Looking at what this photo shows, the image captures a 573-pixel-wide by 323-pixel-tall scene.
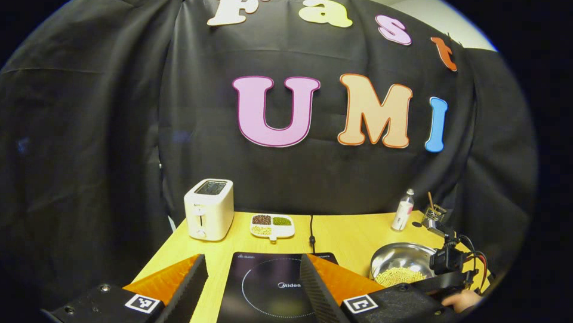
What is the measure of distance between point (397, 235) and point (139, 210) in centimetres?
106.3

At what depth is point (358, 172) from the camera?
71.1cm

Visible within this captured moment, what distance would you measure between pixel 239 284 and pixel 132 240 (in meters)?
0.592

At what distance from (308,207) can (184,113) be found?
660mm

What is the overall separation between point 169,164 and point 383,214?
996 mm

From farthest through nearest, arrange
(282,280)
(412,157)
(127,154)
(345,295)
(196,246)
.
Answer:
(412,157)
(127,154)
(196,246)
(282,280)
(345,295)

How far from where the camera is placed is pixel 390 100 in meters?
0.634

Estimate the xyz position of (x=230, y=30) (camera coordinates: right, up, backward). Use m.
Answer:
(-0.197, 0.614, -0.584)

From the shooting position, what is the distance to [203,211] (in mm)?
450

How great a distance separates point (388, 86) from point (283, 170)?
0.577 meters

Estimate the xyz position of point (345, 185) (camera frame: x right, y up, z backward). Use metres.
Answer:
(0.237, -0.102, -0.725)

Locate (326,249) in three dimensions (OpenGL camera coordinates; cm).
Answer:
(13.6, -30.3, -53.0)

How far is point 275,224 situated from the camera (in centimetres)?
62.6

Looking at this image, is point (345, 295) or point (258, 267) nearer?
point (345, 295)

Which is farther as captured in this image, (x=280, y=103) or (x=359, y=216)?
(x=359, y=216)

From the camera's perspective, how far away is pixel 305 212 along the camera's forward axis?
750mm

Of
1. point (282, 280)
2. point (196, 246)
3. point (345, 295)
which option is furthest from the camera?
point (196, 246)

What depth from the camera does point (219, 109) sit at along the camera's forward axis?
0.663 meters

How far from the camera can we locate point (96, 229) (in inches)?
14.09

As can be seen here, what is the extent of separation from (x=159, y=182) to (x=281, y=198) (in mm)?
548

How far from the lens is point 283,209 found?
746 millimetres

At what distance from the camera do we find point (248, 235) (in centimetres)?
55.2

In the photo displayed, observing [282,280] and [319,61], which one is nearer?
[282,280]
